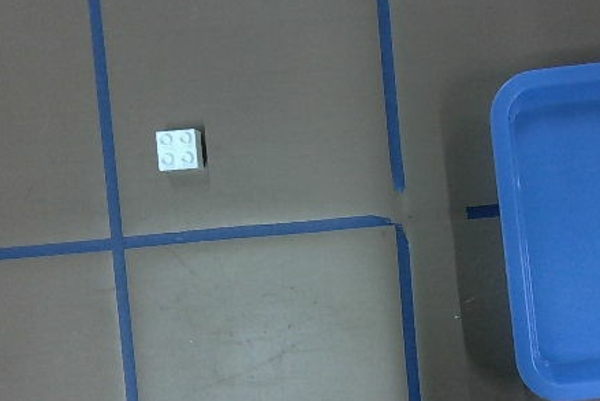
[request] What's the minimum gripper opening that fits around the block? (in centimeters) Round it.
[reply] roughly 4 cm
